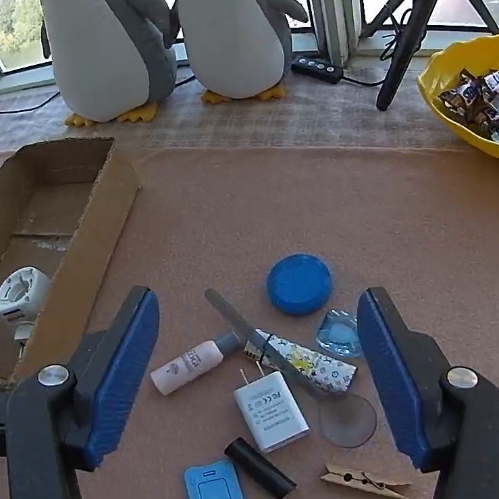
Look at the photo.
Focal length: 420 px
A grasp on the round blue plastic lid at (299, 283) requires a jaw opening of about 5.0 cm.
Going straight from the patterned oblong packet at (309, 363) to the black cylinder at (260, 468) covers 8.2 cm.
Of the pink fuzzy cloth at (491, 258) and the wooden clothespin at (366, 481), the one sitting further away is the pink fuzzy cloth.
